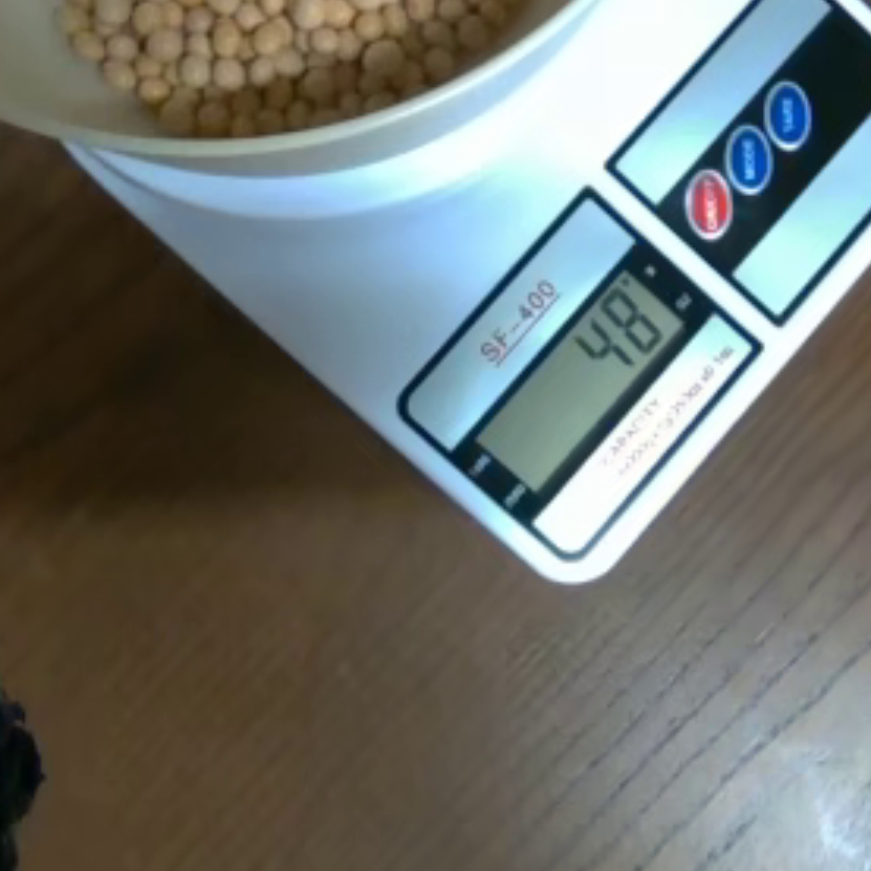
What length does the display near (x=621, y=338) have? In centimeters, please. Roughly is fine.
5

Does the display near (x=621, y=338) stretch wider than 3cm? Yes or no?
No

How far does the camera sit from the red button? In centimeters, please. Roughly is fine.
24

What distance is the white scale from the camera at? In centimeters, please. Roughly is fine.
24

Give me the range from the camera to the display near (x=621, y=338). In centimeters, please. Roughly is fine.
24

